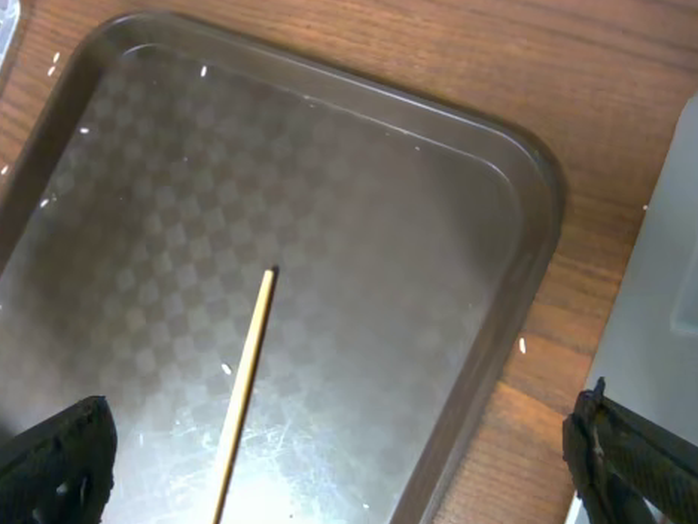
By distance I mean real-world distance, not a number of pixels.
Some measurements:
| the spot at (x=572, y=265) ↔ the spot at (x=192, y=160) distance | 0.211 meters. |
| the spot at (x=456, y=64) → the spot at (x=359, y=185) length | 0.082 meters. |
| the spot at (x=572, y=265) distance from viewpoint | 0.234 meters. |
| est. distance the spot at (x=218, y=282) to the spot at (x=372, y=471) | 0.126 meters. |
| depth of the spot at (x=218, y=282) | 0.263 meters. |
